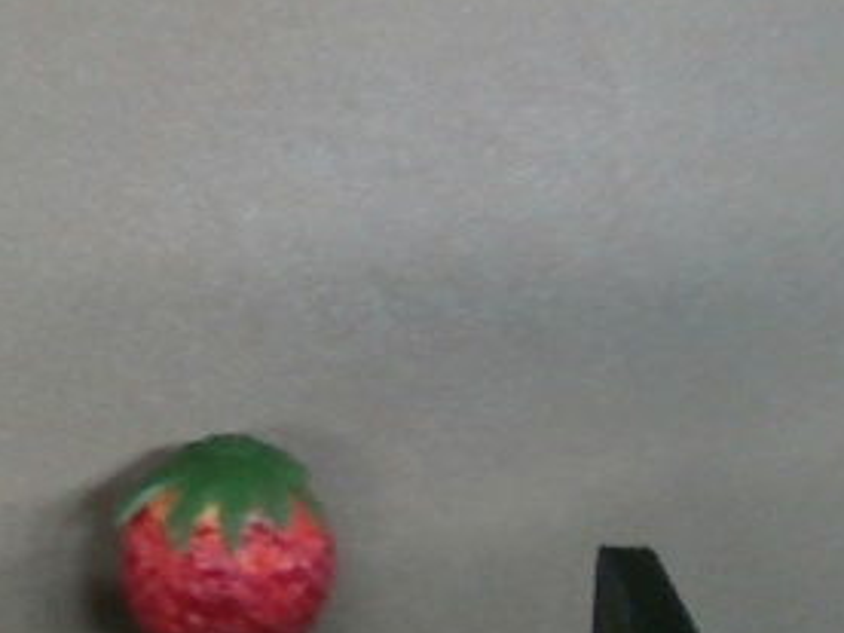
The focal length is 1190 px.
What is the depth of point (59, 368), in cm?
18.4
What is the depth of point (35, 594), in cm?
17.8
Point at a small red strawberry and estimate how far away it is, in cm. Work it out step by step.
Pixel: (230, 555)
Opposite edges: (132, 500), (322, 604)
Size in the image = √((322 − 132)² + (604 − 500)²) = 217 px
Physical size ≈ 3.1 cm
Depth = focal length × physical size / size in the image = 1190 × 3.1 / 217 = 17.0 cm
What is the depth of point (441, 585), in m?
0.199
